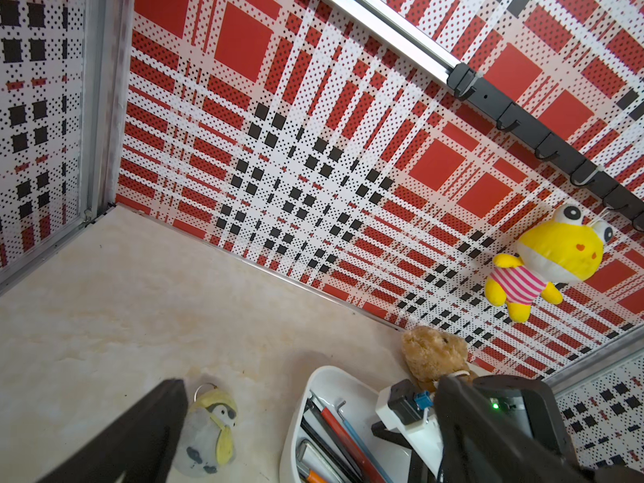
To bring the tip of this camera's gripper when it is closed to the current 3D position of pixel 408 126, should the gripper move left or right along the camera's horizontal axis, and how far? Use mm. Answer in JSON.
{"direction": "right", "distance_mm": 147}

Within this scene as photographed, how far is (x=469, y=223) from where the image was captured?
0.562m

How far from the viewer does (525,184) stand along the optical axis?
51.1 cm

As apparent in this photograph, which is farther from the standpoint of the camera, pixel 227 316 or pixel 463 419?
pixel 227 316

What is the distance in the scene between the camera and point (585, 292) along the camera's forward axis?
0.645 m

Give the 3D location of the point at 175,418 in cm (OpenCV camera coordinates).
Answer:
(-5.0, 5.6, 9.0)

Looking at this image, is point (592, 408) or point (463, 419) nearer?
point (463, 419)

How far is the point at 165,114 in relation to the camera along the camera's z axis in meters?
0.445

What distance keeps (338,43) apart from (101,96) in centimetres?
36.2

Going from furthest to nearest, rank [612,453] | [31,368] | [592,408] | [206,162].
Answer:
[592,408] → [612,453] → [206,162] → [31,368]

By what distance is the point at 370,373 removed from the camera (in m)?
0.539

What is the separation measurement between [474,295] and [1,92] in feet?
2.826

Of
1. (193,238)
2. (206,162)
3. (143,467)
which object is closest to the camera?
(143,467)

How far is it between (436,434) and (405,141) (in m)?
0.395

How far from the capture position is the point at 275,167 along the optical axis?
0.500 metres

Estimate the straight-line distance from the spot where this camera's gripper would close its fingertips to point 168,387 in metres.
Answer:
0.047

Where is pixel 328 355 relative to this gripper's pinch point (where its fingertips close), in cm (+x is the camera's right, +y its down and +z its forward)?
(1.6, 15.2, 42.0)

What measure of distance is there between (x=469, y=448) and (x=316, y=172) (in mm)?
462

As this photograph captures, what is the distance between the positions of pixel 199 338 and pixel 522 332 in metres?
0.775

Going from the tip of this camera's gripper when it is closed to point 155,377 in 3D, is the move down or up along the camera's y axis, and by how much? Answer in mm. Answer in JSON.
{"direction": "down", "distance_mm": 115}

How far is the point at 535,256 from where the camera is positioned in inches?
19.46

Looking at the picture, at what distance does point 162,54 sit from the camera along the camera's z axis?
0.396m

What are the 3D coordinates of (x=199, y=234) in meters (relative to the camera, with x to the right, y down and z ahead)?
(-0.270, -0.014, 0.579)

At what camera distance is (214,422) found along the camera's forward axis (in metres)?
0.295

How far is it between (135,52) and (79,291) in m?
0.340

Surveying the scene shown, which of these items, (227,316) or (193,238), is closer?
(227,316)

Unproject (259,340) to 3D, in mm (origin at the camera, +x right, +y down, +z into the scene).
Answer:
(-109, 158, 461)
